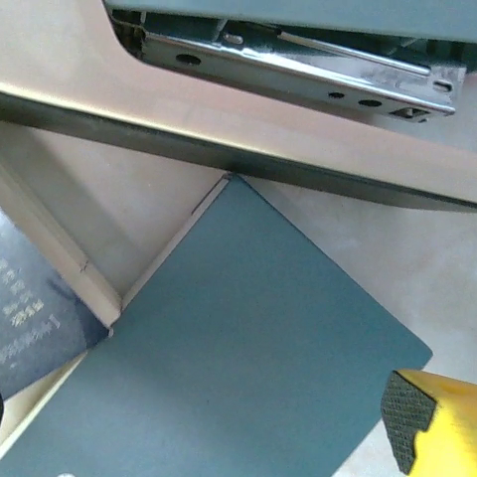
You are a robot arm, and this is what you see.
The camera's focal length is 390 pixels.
Input: In this wrist-cam shot, should you move up or down to point straight at the stapler at (290, 55)? Use a full sentence.
Output: To line up on the stapler at (290, 55), the camera view shows the gripper should go up.
Input: Looking at the image, is the stapler at (290, 55) situated on the gripper's left or right? Use a full sentence.
Output: The lateral correction needed for the stapler at (290, 55) is to the right.
Input: how far in front of the tool tip is the stapler at (290, 55), along the approach
Measure in cm. Use a full sentence.
Output: The axial distance from the jaws to the stapler at (290, 55) is 3.8 centimetres.
